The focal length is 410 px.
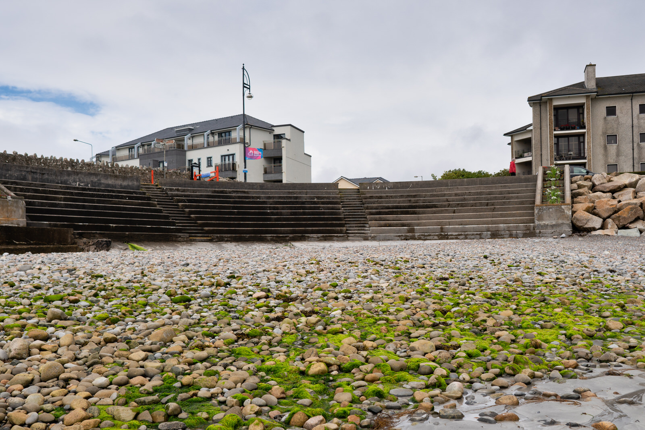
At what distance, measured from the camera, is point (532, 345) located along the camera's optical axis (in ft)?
11.4

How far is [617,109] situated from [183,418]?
137 feet

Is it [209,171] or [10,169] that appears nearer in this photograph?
[10,169]

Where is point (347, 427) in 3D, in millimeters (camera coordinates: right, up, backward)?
(138, -1167, -2240)

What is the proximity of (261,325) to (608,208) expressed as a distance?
1684 centimetres

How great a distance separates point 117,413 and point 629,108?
4214cm

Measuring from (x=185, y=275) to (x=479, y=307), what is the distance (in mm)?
4524

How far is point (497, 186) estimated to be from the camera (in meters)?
19.7

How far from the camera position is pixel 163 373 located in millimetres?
3047

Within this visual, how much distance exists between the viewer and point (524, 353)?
132 inches

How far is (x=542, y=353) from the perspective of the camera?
11.0 feet

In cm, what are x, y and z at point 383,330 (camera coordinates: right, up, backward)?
(60, -114, -404)

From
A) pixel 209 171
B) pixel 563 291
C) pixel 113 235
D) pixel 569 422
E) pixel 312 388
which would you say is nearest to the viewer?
pixel 569 422

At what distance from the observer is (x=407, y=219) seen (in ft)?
59.0

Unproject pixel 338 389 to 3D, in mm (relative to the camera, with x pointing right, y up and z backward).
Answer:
(105, -1179, -2760)

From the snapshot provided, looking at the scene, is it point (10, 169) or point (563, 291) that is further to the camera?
point (10, 169)

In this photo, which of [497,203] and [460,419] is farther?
[497,203]

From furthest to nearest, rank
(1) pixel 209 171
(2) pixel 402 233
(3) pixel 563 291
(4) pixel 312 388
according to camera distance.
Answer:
(1) pixel 209 171
(2) pixel 402 233
(3) pixel 563 291
(4) pixel 312 388

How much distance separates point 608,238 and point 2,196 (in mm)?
18566

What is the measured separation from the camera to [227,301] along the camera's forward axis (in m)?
5.16

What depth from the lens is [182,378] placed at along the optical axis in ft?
9.50

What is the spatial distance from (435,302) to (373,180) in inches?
2166

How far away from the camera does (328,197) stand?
20062 mm
